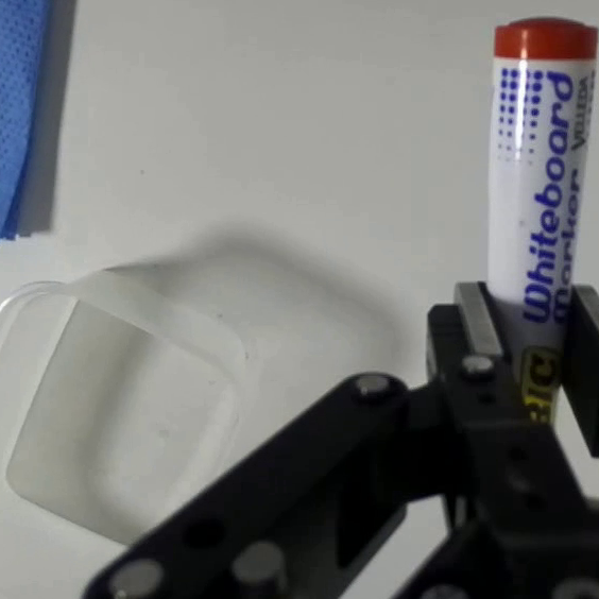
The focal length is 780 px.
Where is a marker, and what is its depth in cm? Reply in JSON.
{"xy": [543, 46], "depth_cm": 14.0}
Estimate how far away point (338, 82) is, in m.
0.324
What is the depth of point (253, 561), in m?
0.086
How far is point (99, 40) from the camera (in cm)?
32.2
